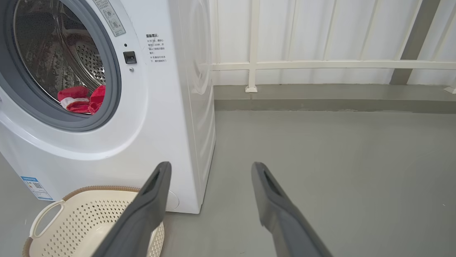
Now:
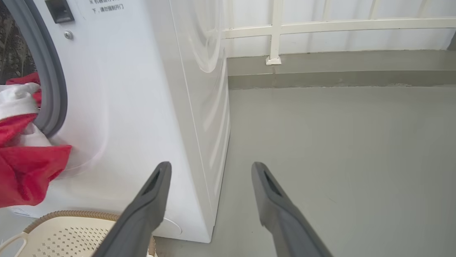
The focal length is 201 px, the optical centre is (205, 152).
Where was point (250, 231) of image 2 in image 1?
[228, 208]
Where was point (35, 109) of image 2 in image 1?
[90, 112]
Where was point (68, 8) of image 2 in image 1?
[135, 57]
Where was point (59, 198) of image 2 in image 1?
[89, 177]
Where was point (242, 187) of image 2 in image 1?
[223, 180]
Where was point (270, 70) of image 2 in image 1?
[248, 96]
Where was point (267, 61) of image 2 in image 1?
[246, 89]
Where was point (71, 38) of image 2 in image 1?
[132, 71]
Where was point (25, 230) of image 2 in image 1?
[63, 198]
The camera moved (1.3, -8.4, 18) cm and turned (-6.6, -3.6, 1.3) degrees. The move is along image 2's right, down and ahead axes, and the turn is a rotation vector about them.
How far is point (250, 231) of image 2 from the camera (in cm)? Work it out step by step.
Same point in image 1: (228, 208)
Lens distortion: small
Corrected for the turn = (228, 208) rotated by (6.6, 3.6, -1.3) degrees = (241, 183)
Shift in y = 183 − 231 = -48 px
Pixels from centre = 183 − 152 = 31 px
Depth = (focal length × move down − pixels from centre × move ahead) ÷ shift = (201 × (-8.4) − 31 × 18) ÷ (-48) = (-1688.4 − 558) ÷ (-48) = -2246.4 ÷ (-48) = 46.8 cm
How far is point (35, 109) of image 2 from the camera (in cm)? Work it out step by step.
Same point in image 1: (90, 112)
Lens distortion: too large to triangulate
Depth ≈ 29.8 cm
